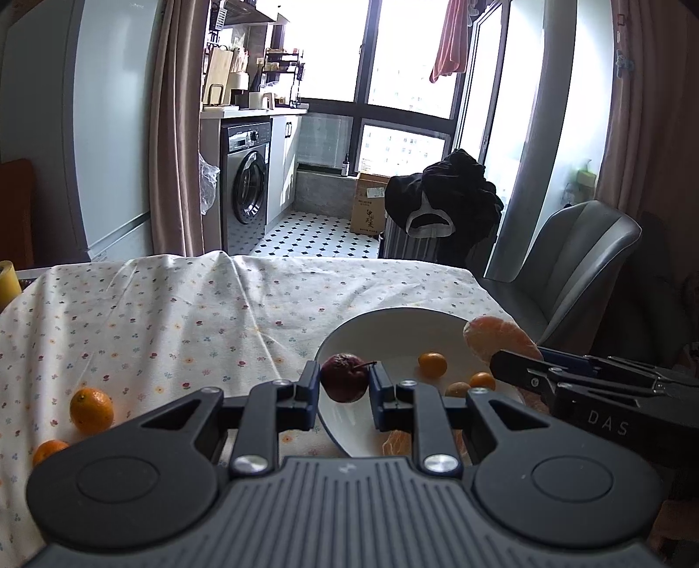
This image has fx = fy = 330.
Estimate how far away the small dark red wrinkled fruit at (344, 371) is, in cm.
15.5
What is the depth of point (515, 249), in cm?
116.7
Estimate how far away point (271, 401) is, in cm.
8.8
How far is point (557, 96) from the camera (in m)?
0.837
